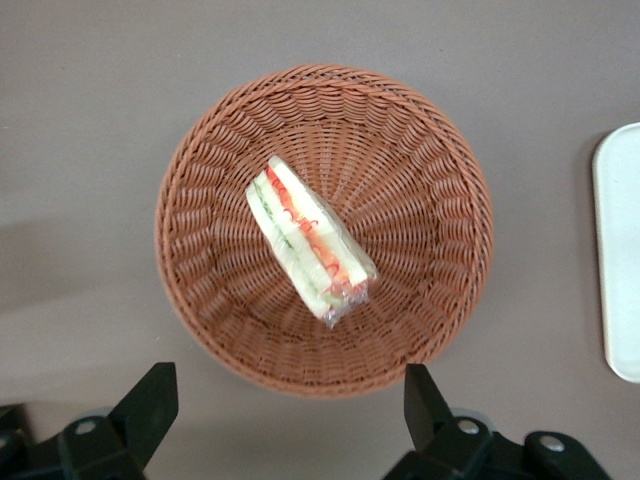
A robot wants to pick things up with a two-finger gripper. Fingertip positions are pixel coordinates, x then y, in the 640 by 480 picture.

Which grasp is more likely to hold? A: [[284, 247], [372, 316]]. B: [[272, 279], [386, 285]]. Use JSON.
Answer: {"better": "B", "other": "slips"}

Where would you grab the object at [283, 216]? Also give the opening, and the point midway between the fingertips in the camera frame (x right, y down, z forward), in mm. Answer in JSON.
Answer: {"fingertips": [[278, 281], [349, 218]], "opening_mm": 72, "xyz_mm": [-7, 4, 291]}

